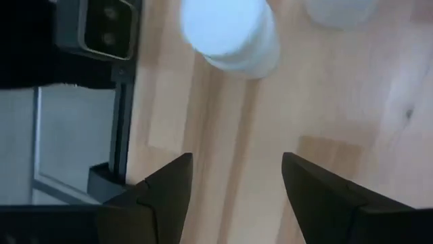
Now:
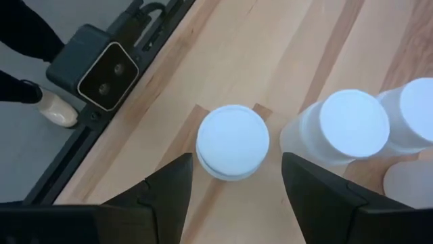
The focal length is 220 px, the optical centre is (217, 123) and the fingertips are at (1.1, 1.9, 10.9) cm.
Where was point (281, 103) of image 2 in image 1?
out of view
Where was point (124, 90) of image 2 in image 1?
[128, 34]
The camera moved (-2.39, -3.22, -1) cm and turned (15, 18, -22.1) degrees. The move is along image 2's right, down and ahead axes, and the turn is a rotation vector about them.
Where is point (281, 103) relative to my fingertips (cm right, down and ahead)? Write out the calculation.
In image 1: out of view, so can't triangulate
Depth by eye ≈ 18.6 cm
Right of the camera = (x - centre x) · depth / focal length = (281 - 217) · 18.6 / 220 = 5.4 cm
Down from the camera = (y - centre y) · depth / focal length = (103 - 123) · 18.6 / 220 = -1.7 cm
From the fingertips = (right, down, depth) - fingertips = (5.4, -1.7, 18.6) - (1.1, 1.9, 10.9) = (4.3, -3.6, 7.7) cm
If I closed now, would that point be between the fingertips? no
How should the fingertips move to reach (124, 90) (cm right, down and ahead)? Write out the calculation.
In image 1: (128, 34)
Lens distortion: small
Without the rotation = (128, 34) rotated by (-15, -18, 22.1) degrees = (84, 44)
Shift in y = 44 - 90 = -46 px
Pixels from centre = 44 - 123 = -79 px
Depth = (focal length · move down - pixels from centre · move ahead) / shift = (220 · (-3.22) - (-79) · (-1)) / (-46) = (-708.4 - 79) / (-46) = -787.4 / (-46) = 17.1 cm
Right of the camera = (x - centre x) · depth / focal length = (124 - 217) · 17.1 / 220 = -7.2 cm
Down from the camera = (y - centre y) · depth / focal length = (90 - 123) · 17.1 / 220 = -2.6 cm
From the fingertips = (right, down, depth) - fingertips = (-7.2, -2.6, 17.1) - (1.1, 1.9, 10.9) = (-8.3, -4.5, 6.2) cm
If I closed now, would that point be between the fingertips? no
